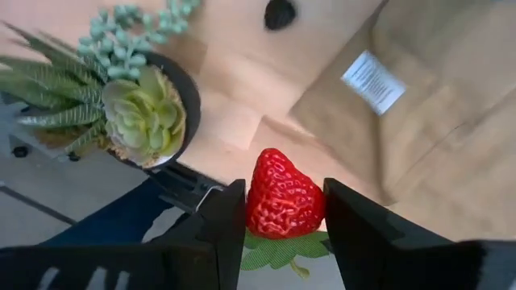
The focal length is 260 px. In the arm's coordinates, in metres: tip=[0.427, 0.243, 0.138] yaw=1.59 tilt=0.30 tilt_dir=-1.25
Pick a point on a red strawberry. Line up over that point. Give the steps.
Red strawberry: pixel (285, 197)
Where the gripper would land: (288, 189)
Error right in the image ≈ 0.001 m
Error up in the image ≈ 0.006 m, after correcting for the viewing angle (in raw pixels, the point is below the landing spot)
Image right, in the arm's axes = (cos(yaw), sin(yaw)) = (cos(1.59), sin(1.59)) = (-0.019, 1.000)
Image up, in the arm's axes = (-sin(yaw), cos(yaw)) = (-1.000, -0.019)
Move = error right * image right + error up * image up = 0.001 * (-0.019, 1.000) + 0.006 * (-1.000, -0.019) = (-0.006, 0.001) m
New position = tip + move = (0.427, 0.243) + (-0.006, 0.001) = (0.421, 0.244) m
Distance to move = sqrt((-0.006)^2 + 0.001^2) = 0.006 m
Lined up before the move (within 0.02 m)? 0.006 < 0.02, so yes
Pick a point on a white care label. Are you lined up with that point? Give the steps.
White care label: pixel (368, 76)
Where the gripper would land: (288, 189)
Error right in the image ≈ 0.035 m
Error up in the image ≈ 0.024 m
Image right, in the arm's axes = (cos(yaw), sin(yaw)) = (cos(1.59), sin(1.59)) = (-0.019, 1.000)
Image up, in the arm's axes = (-sin(yaw), cos(yaw)) = (-1.000, -0.019)
Move = error right * image right + error up * image up = 0.035 * (-0.019, 1.000) + 0.024 * (-1.000, -0.019) = (-0.025, 0.035) m
New position = tip + move = (0.427, 0.243) + (-0.025, 0.035) = (0.402, 0.278) m
Distance to move = sqrt((-0.025)^2 + 0.035^2) = 0.043 m
Lined up (within 0.02 m)? 0.043 >= 0.02, so no
